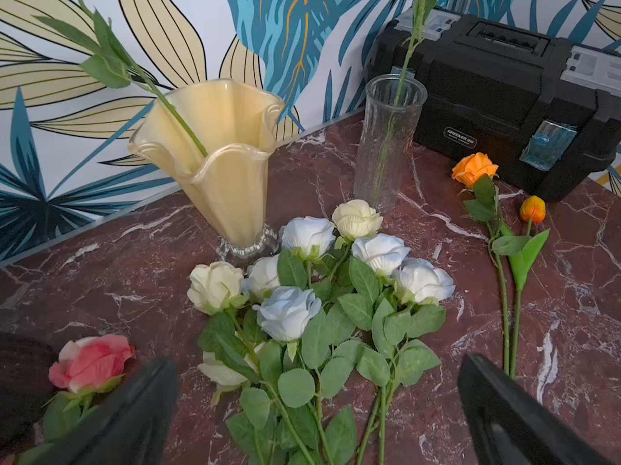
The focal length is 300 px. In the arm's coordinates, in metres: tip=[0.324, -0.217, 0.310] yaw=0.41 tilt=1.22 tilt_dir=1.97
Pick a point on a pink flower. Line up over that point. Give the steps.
Pink flower: pixel (91, 359)
Where the gripper would land: (308, 451)
Gap right in the image ≈ -0.242 m
Gap up in the image ≈ 0.076 m
Image right, in the arm's axes = (cos(yaw), sin(yaw)) = (cos(0.41), sin(0.41)) = (0.917, 0.399)
Image up, in the arm's axes = (-sin(yaw), cos(yaw)) = (-0.399, 0.917)
Move = gap right × image right + gap up × image up = -0.242 × (0.917, 0.399) + 0.076 × (-0.399, 0.917) = (-0.252, -0.027) m
Target = tip + move = (0.324, -0.217) + (-0.252, -0.027) = (0.072, -0.244) m
Length of the move = √((-0.252)² + (-0.027)²) = 0.253 m
Lined up already (within 0.02 m)? 0.253 ≥ 0.02, so no
